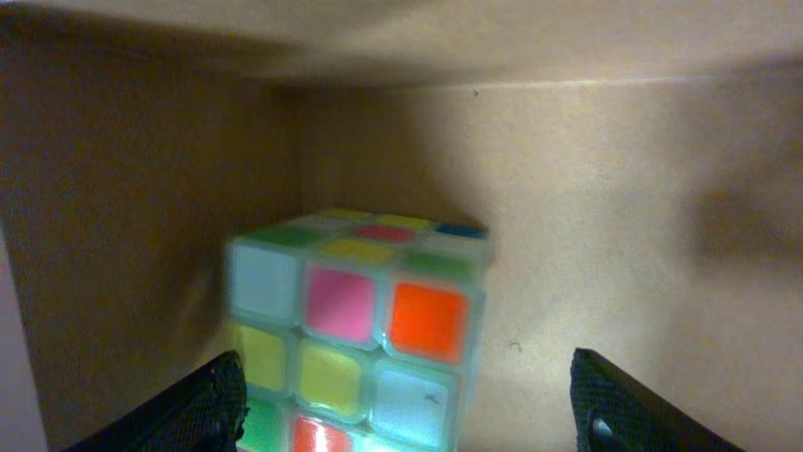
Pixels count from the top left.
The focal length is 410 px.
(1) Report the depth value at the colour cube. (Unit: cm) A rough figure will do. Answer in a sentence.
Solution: From where the picture was taken, the colour cube is about 9 cm away.
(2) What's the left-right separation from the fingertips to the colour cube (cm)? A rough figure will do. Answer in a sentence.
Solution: The left/right displacement of the colour cube relative to the tool tip is 1 cm left.
